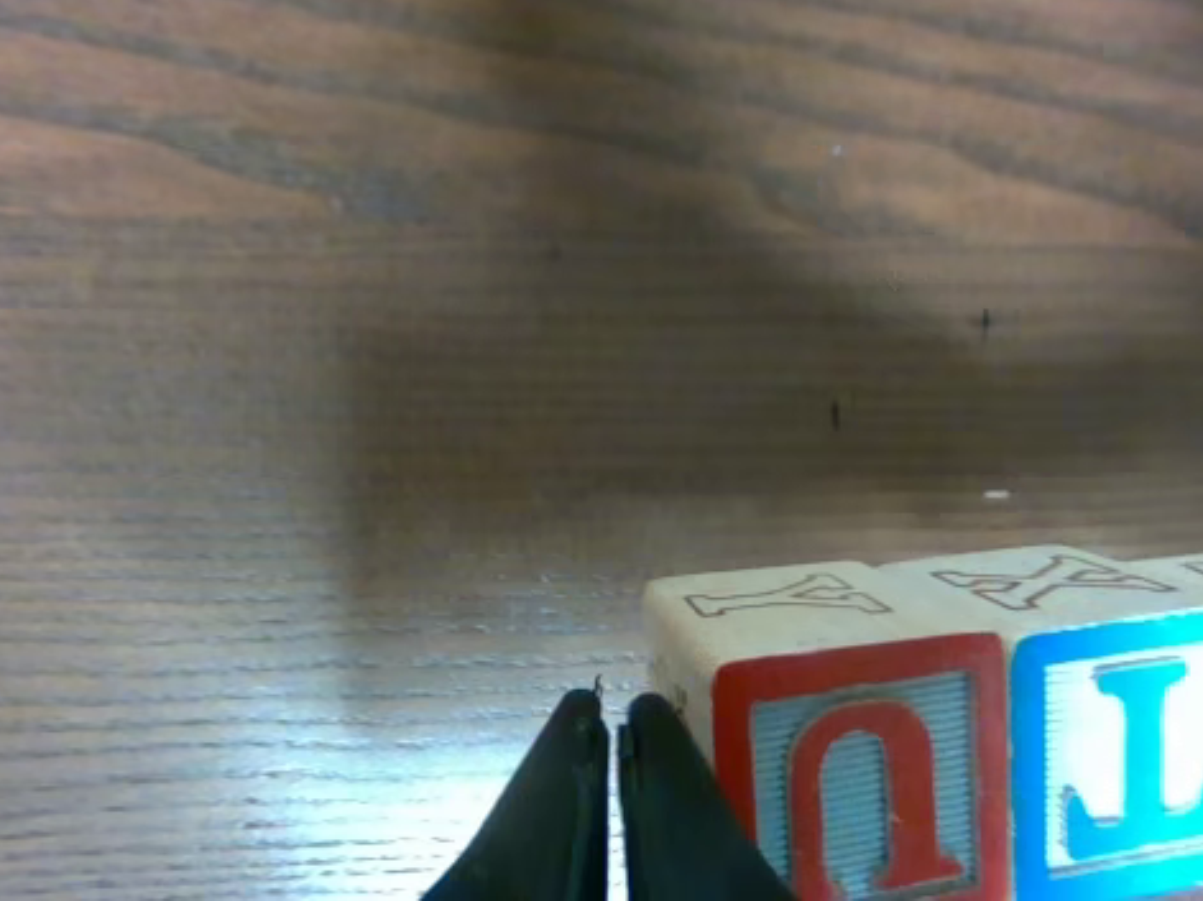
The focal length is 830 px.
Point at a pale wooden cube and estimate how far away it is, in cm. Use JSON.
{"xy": [836, 695], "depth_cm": 7.6}
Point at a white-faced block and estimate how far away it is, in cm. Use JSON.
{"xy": [1132, 647], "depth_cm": 8.1}
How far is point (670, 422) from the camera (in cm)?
15.7
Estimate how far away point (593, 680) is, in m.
0.152
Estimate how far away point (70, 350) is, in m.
0.140
